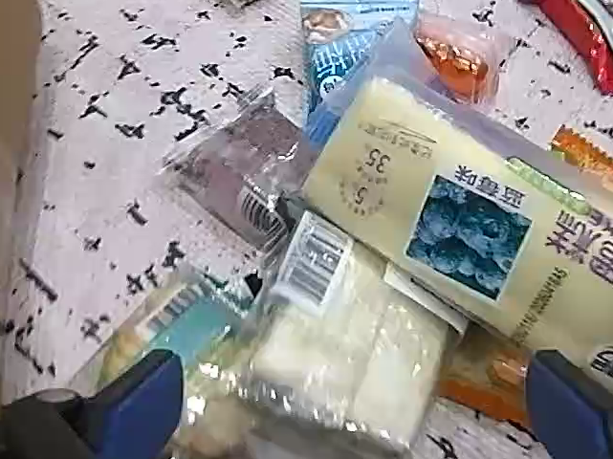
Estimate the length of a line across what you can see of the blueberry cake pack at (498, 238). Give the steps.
Real size ≈ 4.7 cm
Edge pixels: (451, 303), (559, 157)
Size in the image = sqrt((559 - 451)^2 + (303 - 157)^2) = 182 px
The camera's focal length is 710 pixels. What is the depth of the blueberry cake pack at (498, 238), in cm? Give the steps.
Depth = focal length * real size / size in the image = 710 * 4.7 / 182 = 18.3 cm
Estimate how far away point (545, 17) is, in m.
0.30
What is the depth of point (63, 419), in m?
0.10
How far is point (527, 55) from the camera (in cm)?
28.1
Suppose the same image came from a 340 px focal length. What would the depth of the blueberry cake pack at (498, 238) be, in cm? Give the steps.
Depth = focal length * real size / size in the image = 340 * 4.7 / 182 = 8.8 cm
